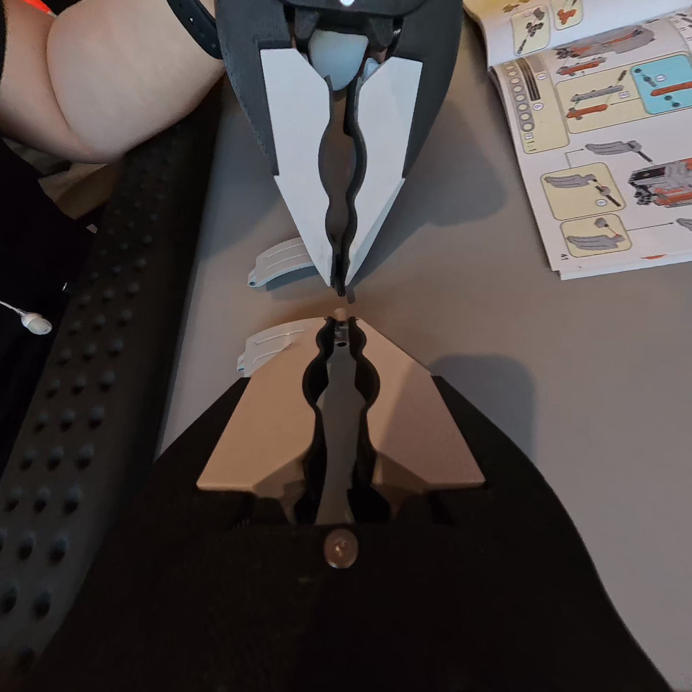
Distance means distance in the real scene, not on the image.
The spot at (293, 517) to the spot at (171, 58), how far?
32.4cm
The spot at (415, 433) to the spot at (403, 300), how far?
10.9cm
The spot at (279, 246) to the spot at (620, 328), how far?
19.1cm
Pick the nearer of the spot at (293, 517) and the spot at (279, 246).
the spot at (293, 517)
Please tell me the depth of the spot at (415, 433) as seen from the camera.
7.6cm
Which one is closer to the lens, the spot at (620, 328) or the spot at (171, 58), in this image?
the spot at (620, 328)
